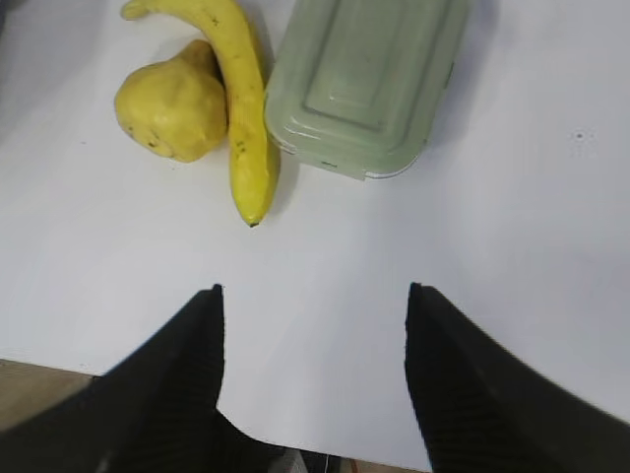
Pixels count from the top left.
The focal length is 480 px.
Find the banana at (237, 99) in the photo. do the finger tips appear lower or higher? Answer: The finger tips are lower in the photo.
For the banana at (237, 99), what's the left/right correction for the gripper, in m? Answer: My estimate is 0.045m left.
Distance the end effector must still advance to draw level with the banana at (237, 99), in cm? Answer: 22.7cm more.
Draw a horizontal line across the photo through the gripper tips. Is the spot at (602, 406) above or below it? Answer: The spot at (602, 406) appears below the gripper tips in the photo.
